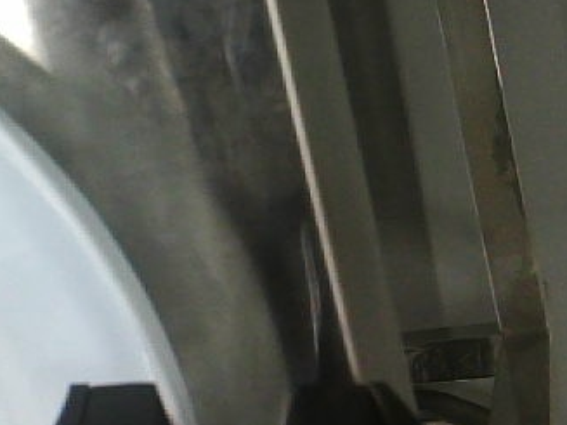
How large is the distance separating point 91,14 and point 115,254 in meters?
0.04

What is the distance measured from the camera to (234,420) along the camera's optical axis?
14.6cm

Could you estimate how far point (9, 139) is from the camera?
0.14m

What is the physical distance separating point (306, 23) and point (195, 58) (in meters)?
0.02

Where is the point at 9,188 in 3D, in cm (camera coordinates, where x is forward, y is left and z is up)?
(14.1, 4.6, 0.4)

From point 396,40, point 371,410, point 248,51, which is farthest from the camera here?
point 396,40

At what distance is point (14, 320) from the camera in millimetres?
147

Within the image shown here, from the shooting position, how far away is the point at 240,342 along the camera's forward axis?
0.14m

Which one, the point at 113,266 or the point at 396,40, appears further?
the point at 396,40

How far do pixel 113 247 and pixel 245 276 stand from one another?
2.2 centimetres

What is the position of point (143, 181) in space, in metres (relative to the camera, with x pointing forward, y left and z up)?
(0.140, 0.023, 0.005)

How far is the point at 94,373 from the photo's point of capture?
5.70 inches

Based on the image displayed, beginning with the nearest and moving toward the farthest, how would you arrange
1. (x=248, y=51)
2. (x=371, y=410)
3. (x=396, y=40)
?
(x=371, y=410) → (x=248, y=51) → (x=396, y=40)

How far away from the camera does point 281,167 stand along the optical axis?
136mm

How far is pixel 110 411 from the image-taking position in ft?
0.33

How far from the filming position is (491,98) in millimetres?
890

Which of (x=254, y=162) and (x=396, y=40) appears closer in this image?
(x=254, y=162)

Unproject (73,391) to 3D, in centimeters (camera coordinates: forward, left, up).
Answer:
(10.8, 2.7, -2.3)

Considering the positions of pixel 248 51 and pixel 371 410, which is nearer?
pixel 371 410

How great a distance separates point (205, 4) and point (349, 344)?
58mm

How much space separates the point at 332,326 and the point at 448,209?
0.80 metres

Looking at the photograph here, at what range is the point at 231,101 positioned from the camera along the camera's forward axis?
0.14 m
